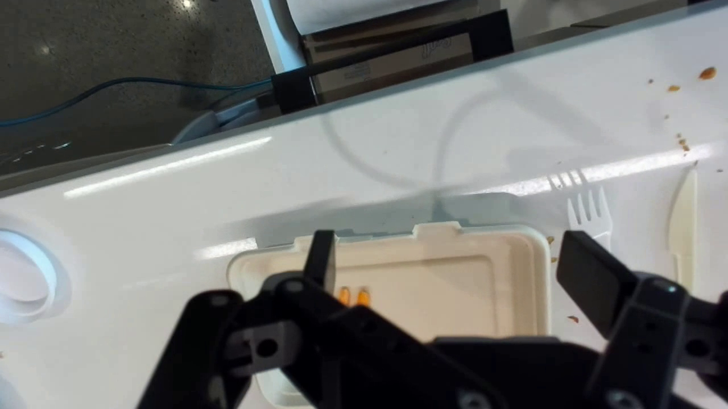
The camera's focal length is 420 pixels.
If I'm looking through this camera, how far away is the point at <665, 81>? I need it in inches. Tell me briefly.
From where the picture was taken, the point at <665, 81> is about 10.0 in away.
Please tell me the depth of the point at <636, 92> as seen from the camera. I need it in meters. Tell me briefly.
The range from the camera to the point at <636, 92> is 0.259 m.
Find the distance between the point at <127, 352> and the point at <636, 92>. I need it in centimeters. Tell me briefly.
Measured point to point, the point at <127, 352> and the point at <636, 92> are 46.6 cm apart.
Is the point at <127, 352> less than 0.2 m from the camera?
no
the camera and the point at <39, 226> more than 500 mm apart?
no
